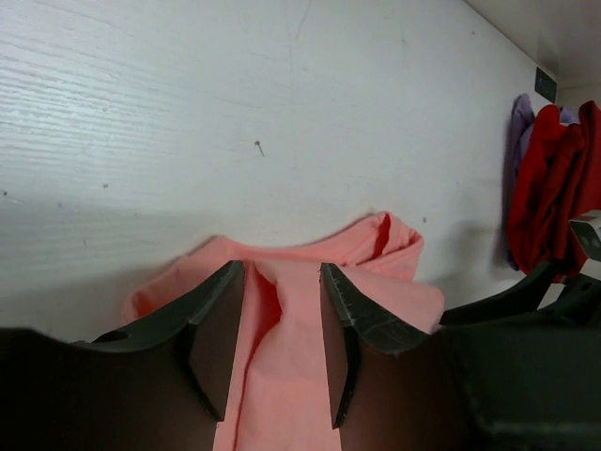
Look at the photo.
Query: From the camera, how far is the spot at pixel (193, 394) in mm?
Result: Depth: 79 mm.
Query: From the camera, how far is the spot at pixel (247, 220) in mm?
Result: Depth: 223 mm.
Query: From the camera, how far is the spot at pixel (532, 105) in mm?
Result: Depth: 519 mm.
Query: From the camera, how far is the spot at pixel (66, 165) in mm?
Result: Depth: 158 mm.
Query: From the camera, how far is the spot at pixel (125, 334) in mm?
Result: Depth: 77 mm.
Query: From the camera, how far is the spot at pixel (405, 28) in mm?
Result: Depth: 305 mm.
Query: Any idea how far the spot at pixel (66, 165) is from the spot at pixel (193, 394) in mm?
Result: Close to 127 mm.
